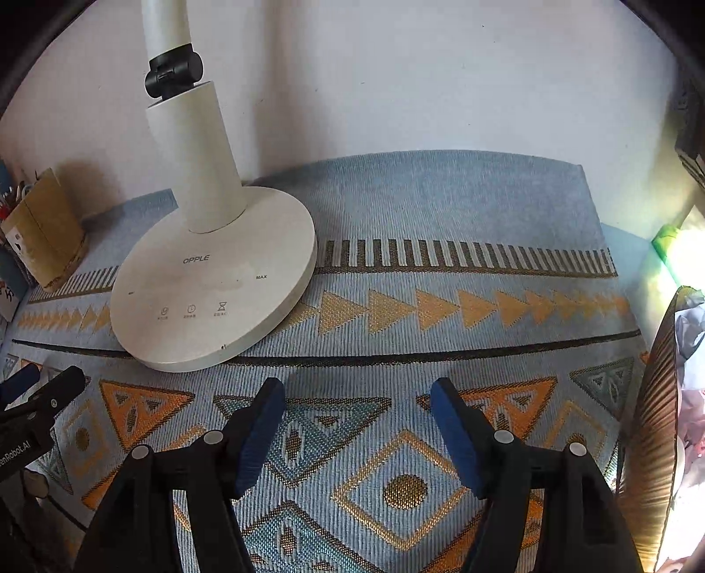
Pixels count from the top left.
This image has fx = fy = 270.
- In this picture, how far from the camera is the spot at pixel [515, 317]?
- Approximately 14.4 cm.
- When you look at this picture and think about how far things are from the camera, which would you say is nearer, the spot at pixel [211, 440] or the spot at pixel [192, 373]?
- The spot at pixel [211, 440], by the look of it.
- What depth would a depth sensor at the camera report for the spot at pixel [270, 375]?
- The depth is 12.5 cm.
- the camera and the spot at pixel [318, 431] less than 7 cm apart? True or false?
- false
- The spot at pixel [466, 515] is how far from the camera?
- It's roughly 8.7 cm from the lens.
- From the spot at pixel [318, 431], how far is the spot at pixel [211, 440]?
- Roughly 5.2 cm.
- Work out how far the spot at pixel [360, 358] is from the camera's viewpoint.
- Looks like 13.1 cm.
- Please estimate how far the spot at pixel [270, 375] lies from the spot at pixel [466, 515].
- That's roughly 11.4 cm.
